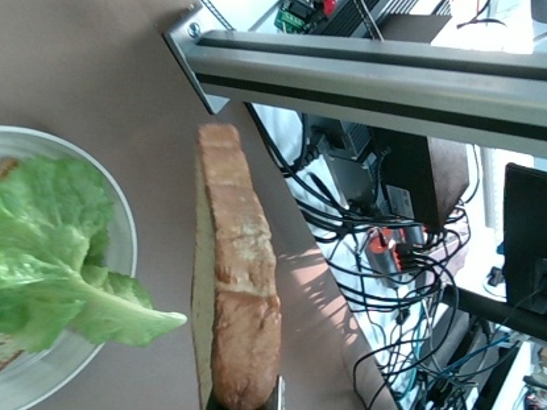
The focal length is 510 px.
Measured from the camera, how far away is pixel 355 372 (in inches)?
30.78

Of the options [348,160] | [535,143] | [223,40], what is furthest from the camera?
[348,160]

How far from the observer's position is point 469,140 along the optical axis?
282 mm

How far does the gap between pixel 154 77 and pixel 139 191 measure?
9.2 cm

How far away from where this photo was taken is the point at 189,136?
1.439 ft

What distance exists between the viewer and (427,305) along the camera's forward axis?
881 mm

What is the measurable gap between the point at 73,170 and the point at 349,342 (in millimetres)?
547

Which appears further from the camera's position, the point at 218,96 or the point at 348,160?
the point at 348,160

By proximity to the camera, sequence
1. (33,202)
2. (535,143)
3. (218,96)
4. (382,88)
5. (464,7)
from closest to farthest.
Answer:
(535,143) < (382,88) < (33,202) < (218,96) < (464,7)

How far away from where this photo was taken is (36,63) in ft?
1.087

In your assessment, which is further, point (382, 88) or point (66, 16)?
point (66, 16)

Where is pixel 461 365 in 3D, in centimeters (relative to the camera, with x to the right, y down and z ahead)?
(41.1, 35.0, 109.8)

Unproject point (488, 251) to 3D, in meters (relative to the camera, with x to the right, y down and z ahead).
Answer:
(0.521, 0.112, 1.228)

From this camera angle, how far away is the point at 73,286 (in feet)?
1.095

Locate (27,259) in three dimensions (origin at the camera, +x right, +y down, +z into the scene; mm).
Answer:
(-154, 34, 319)

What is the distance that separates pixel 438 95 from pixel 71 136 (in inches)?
9.77

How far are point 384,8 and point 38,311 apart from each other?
42.0cm

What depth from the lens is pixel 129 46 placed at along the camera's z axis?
37.7 centimetres

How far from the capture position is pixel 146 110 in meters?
0.401

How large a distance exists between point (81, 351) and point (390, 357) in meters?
0.631

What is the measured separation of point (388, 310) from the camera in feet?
2.607

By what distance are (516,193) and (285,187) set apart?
1.409ft

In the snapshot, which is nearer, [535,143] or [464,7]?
[535,143]
